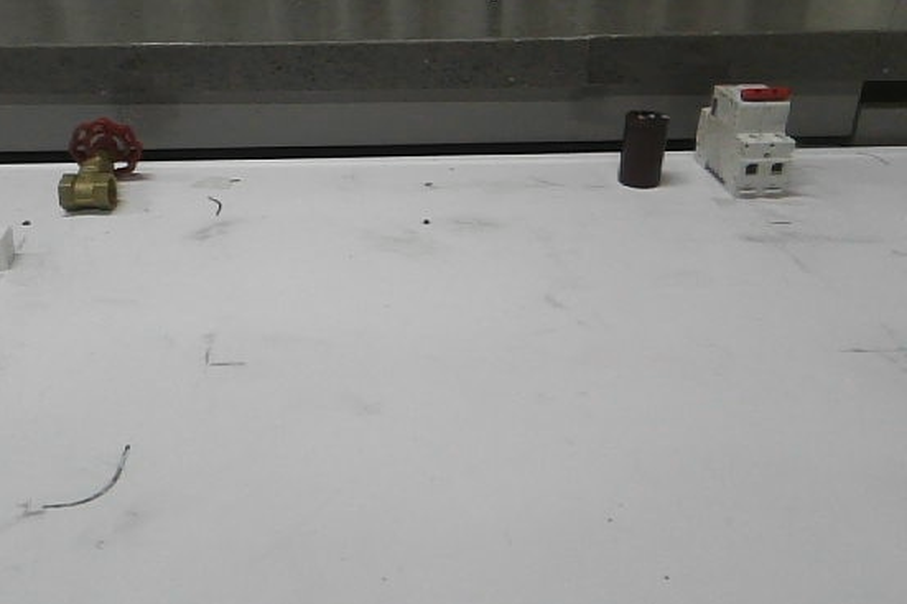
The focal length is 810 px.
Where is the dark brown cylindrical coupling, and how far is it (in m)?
(642, 150), 0.578 m
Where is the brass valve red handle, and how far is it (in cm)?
(101, 144), 60.0 cm
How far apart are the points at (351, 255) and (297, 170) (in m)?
0.15
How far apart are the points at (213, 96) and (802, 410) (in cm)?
46.6
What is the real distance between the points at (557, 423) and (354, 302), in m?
0.14
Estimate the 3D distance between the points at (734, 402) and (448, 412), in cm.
13.1
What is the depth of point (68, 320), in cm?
44.4
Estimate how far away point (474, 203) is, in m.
0.57
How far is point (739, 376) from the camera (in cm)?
38.8
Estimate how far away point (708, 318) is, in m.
0.43
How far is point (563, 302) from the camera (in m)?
0.45
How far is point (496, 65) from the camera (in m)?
0.62
